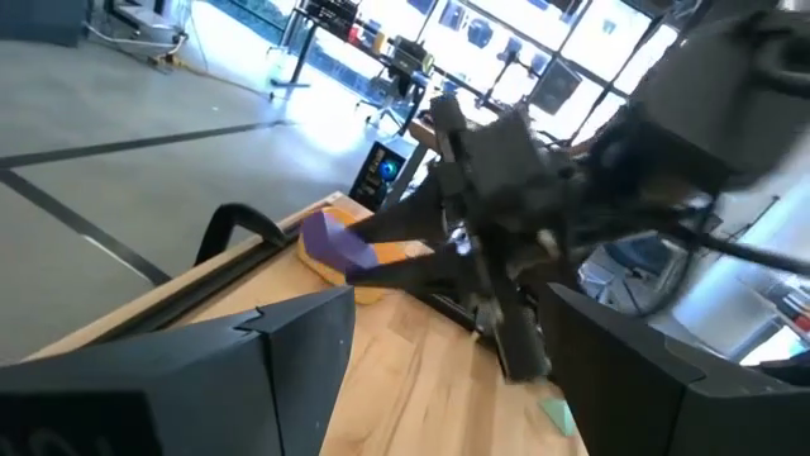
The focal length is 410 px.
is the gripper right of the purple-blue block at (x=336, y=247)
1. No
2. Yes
2

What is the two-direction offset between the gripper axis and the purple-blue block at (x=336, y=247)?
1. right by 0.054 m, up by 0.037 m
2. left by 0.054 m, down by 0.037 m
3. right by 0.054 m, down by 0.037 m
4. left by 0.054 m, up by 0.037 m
2

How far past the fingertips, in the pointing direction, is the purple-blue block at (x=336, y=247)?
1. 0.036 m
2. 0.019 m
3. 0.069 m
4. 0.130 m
4

